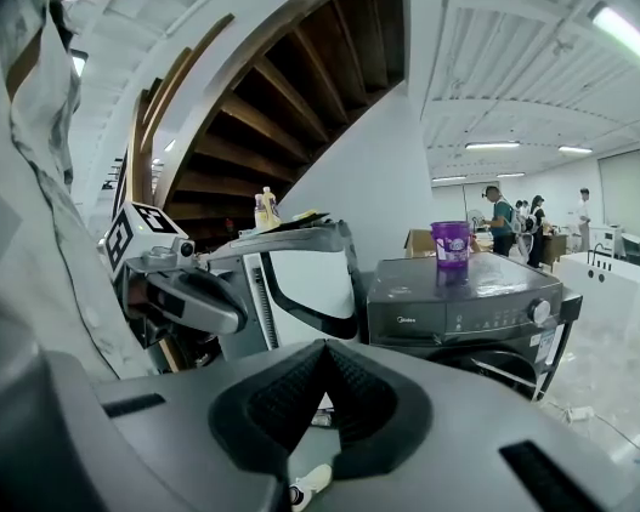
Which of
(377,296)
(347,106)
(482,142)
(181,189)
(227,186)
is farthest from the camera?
(482,142)

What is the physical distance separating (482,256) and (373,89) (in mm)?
1901

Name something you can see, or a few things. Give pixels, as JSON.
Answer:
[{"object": "round knob", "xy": [539, 309]}]

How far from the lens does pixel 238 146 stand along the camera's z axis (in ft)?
3.881

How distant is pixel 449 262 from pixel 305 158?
5.427 feet

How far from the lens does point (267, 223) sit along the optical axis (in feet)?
2.976

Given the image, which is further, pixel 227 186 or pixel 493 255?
pixel 227 186

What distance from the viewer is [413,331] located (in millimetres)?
449

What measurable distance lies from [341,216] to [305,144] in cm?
84.3

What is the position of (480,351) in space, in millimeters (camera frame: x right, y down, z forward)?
(426, 258, 359)

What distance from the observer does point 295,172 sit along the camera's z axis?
6.311 ft

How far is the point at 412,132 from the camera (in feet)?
5.052

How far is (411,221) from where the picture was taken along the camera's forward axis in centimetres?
173.0

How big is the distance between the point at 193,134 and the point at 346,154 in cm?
143.1

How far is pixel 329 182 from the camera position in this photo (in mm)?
1866

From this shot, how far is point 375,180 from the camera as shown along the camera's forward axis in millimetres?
1741

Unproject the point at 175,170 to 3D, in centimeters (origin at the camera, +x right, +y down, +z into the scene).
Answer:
(-85.3, -49.9, 86.7)

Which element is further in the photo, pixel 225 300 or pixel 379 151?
pixel 379 151
